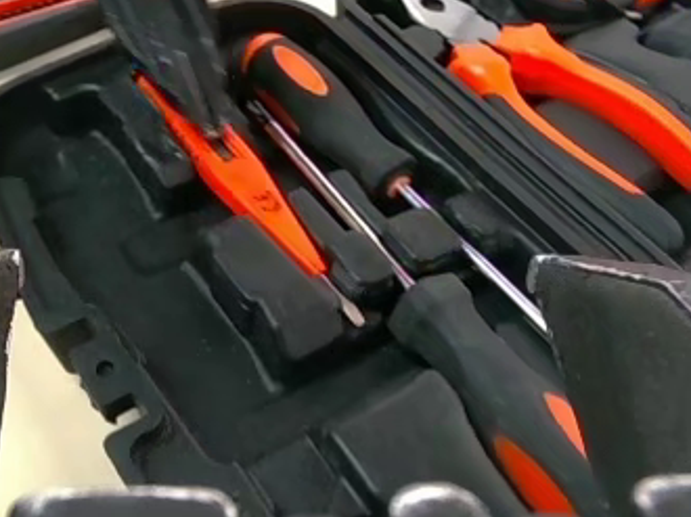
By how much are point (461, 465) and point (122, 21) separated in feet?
0.55

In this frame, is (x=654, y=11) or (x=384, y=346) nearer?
(x=384, y=346)

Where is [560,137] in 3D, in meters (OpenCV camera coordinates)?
(0.066, -0.038, 0.273)

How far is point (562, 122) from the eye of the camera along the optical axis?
28.8 centimetres

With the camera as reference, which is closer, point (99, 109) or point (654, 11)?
point (99, 109)

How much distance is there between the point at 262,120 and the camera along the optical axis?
10.95 inches

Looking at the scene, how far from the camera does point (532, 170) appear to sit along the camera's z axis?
0.26 m

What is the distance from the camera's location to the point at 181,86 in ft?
0.85

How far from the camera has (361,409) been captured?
21.3 centimetres

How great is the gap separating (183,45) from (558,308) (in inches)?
7.43

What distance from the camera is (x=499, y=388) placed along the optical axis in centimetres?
21.6

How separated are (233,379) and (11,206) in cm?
8.6

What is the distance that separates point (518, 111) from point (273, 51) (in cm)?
8.4

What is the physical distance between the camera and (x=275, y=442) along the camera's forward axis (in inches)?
8.47

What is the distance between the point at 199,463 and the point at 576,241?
0.12 m

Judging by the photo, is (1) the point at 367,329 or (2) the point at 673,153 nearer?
(1) the point at 367,329

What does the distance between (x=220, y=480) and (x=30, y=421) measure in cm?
6.1

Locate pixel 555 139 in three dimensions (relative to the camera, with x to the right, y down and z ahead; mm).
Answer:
(65, -38, 272)

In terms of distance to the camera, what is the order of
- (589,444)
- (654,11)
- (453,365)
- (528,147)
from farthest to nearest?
(654,11) > (528,147) > (453,365) > (589,444)

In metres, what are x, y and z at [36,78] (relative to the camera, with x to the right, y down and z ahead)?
(-0.103, -0.061, 0.267)

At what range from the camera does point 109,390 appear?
0.655ft

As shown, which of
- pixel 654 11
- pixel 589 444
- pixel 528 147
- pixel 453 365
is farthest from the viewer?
pixel 654 11

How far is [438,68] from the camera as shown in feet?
0.94
